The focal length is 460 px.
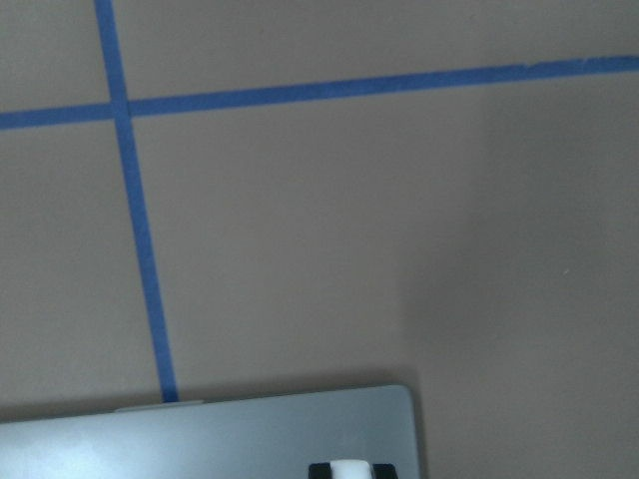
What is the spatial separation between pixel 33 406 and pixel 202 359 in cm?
10.6

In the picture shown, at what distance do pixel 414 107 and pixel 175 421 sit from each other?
0.228 meters

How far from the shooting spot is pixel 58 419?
0.275 meters

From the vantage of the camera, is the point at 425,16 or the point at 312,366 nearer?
the point at 425,16

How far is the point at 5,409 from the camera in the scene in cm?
27.8

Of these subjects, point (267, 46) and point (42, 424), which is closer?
point (267, 46)

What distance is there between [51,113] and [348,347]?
21.3 cm

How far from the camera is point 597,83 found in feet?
0.843

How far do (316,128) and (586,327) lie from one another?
0.650 ft

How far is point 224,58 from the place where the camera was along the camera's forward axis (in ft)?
0.826

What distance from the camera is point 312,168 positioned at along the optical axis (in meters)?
0.261

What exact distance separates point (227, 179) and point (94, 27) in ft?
0.349

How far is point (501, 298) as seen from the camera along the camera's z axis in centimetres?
27.3

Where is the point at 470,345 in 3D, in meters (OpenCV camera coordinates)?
(0.090, 0.062, 0.277)

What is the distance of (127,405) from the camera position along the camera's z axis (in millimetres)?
278

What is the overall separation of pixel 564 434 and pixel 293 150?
239 millimetres

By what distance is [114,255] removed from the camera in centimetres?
26.6

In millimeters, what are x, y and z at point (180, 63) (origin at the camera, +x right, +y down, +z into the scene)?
(-76, -97, 252)

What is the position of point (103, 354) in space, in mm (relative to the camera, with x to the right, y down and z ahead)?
(-128, 67, 274)

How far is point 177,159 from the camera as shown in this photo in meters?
0.259
